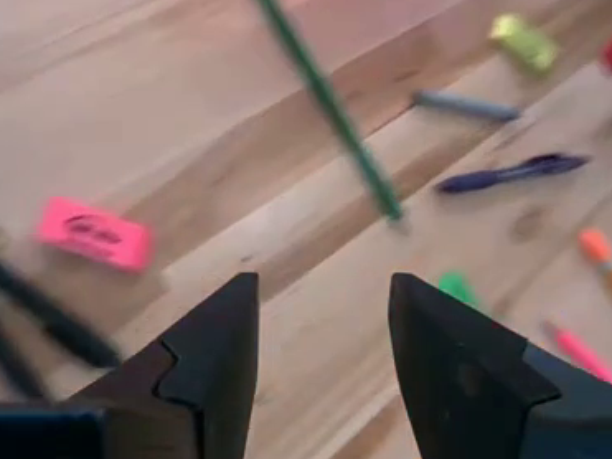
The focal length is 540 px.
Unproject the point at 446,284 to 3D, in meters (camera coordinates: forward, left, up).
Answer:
(0.333, -0.085, -0.034)

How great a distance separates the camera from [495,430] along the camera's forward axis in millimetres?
68

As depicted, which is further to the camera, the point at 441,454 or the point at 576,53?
the point at 576,53

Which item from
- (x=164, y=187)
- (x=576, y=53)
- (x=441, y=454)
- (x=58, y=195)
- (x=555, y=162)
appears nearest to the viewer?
(x=441, y=454)

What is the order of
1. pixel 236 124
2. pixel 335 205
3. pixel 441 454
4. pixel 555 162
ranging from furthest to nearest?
pixel 555 162 > pixel 335 205 > pixel 236 124 > pixel 441 454

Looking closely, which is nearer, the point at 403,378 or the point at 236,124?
the point at 403,378

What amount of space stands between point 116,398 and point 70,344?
0.200 metres

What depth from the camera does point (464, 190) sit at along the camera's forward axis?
34.4cm

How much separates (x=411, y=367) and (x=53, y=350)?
19.8 cm

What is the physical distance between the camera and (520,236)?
1.203 feet

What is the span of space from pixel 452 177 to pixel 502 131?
0.058m

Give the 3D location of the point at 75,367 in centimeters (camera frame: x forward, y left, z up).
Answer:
(24.1, 10.6, -6.3)

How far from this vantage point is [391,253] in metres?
0.320

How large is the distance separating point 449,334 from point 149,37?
0.246 metres

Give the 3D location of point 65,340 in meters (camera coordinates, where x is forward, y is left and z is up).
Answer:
(0.237, 0.108, -0.050)

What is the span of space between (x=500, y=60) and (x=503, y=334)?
0.345m

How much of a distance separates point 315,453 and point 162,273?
0.411 ft

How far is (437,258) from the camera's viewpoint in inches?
13.19

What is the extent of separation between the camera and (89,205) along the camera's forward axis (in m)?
0.250

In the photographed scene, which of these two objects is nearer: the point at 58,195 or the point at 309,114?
the point at 58,195

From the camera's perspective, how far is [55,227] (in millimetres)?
239

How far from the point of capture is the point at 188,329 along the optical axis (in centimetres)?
7.8

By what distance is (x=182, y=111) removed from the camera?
27.4cm
